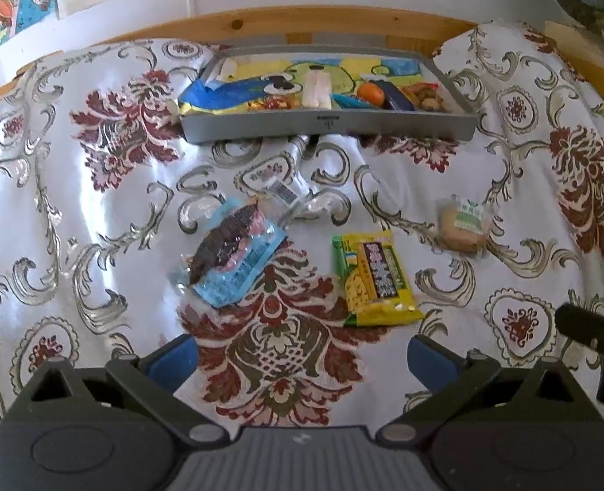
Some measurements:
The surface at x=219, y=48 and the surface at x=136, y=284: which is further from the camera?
In this photo, of the surface at x=219, y=48 and the surface at x=136, y=284, the more distant one is the surface at x=219, y=48.
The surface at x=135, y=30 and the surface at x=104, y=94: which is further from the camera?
Between the surface at x=135, y=30 and the surface at x=104, y=94, the one lying at greater depth is the surface at x=135, y=30.
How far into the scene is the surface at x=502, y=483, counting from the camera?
The range from the camera to the surface at x=502, y=483 is 3.7 centimeters.
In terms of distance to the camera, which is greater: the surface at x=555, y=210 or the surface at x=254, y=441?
Between the surface at x=555, y=210 and the surface at x=254, y=441, the more distant from the lens is the surface at x=555, y=210.
